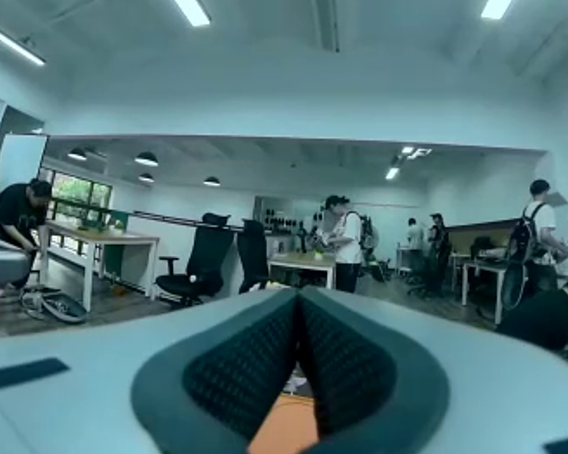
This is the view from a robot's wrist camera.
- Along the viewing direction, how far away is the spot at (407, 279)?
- 5.62 m.
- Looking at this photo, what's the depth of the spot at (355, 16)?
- 2.13 m.
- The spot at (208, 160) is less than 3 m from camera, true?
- No.
